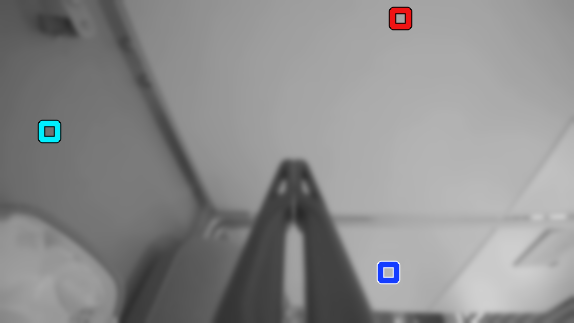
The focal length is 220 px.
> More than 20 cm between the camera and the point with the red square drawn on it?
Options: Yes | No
Yes
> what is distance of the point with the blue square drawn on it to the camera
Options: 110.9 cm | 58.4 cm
110.9 cm
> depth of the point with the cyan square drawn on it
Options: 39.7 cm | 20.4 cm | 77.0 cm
39.7 cm
